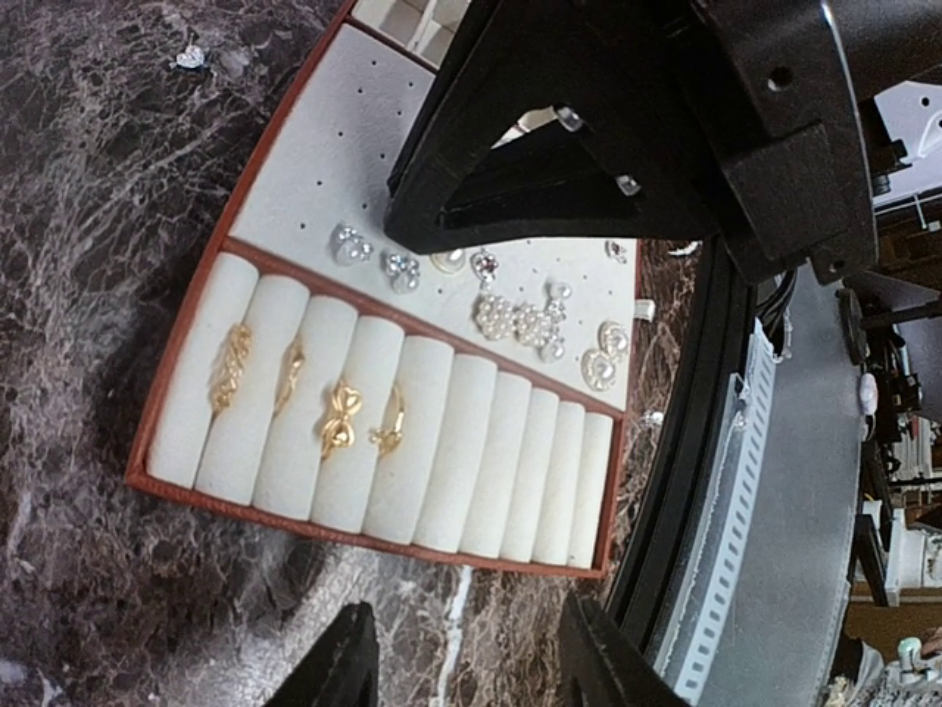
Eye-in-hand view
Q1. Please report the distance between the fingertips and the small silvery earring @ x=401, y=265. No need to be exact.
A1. 4 inches

